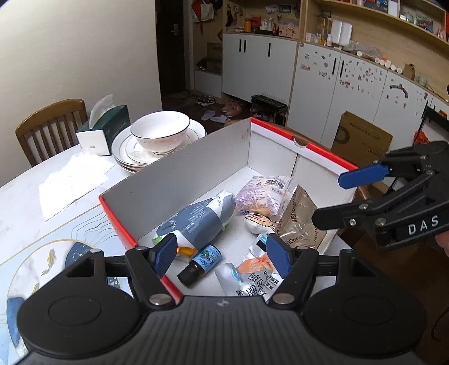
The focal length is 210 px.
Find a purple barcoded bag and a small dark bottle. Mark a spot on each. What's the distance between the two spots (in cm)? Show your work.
Purple barcoded bag: pixel (261, 194), depth ≈ 29.1 cm
Small dark bottle: pixel (199, 265), depth ≈ 24.6 cm
Gap in the image plane ≈ 12.0 cm
Depth gap = 29.1 - 24.6 = 4.5 cm
Total distance = √(gap in the image plane² + depth gap²) = √(12.0² + 4.5²) = 12.8 cm
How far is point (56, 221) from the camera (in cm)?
30.6
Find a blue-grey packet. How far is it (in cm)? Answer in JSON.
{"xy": [196, 222], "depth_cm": 24.2}
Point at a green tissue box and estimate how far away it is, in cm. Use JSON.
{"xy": [112, 121], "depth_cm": 45.3}
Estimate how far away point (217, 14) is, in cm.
203.8
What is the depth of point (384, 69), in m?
1.020
